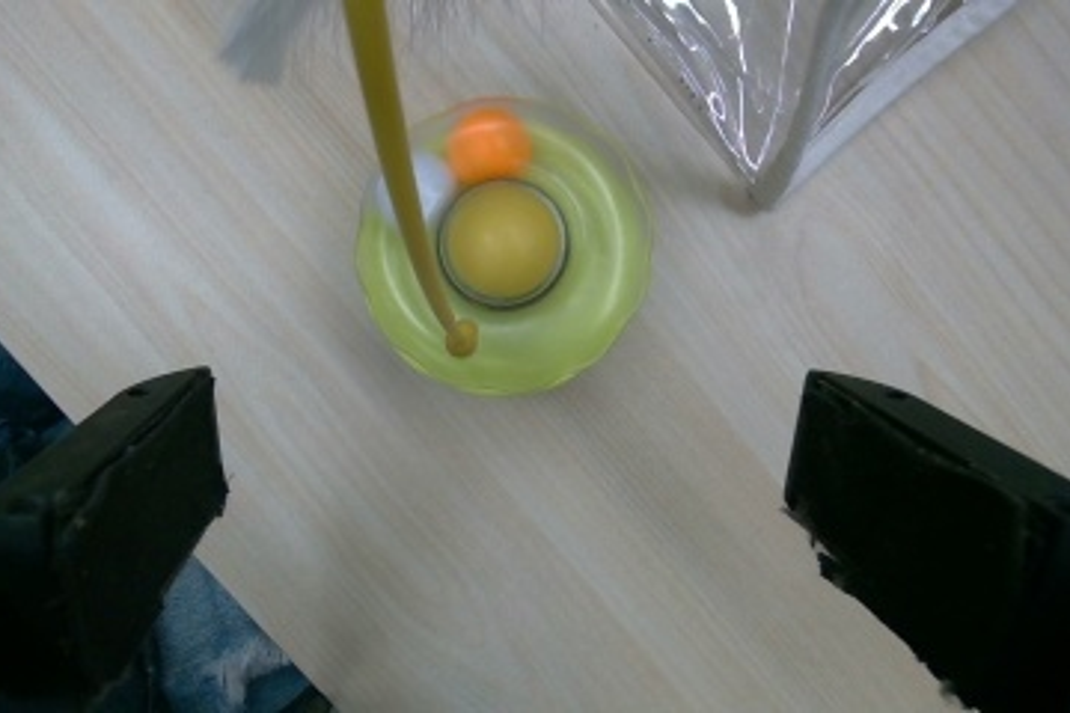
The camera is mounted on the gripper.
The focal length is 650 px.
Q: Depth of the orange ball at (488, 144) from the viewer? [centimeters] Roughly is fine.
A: 18 cm
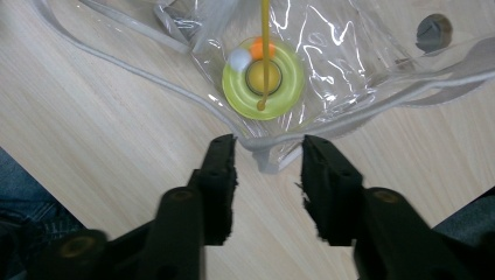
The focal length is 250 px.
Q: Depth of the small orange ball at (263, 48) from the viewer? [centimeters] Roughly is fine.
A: 26 cm
